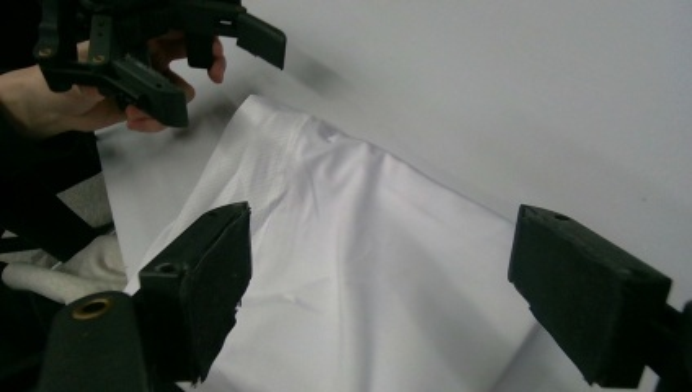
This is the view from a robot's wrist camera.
Q: Range to pixel [372, 338]?
A: It's about 17.1 centimetres away.
Q: Give the depth of pixel [542, 111] relative to the camera.
A: 20.4 centimetres or so.
Q: I'd like to know the distance between pixel [621, 304] and pixel [585, 204].
A: That's roughly 12.7 centimetres.
Q: Compute the norm of the vector from pixel [325, 245] to pixel [372, 338].
A: Roughly 6.0 centimetres.
Q: Distance of pixel [111, 245] relative to pixel [542, 111]?
A: Just about 41.9 centimetres.
Q: What's the z-distance of pixel [111, 245] from the camera?
A: Estimated at 38.0 centimetres.
Q: Which is the closer of the two, pixel [585, 204] or pixel [621, 304]?
A: It looks like pixel [621, 304] is nearer.
